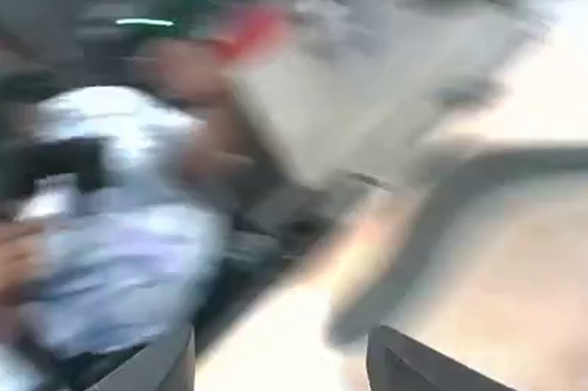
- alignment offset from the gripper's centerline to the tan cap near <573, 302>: right by 16.7 cm, then down by 5.9 cm
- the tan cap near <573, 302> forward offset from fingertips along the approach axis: 14.0 cm
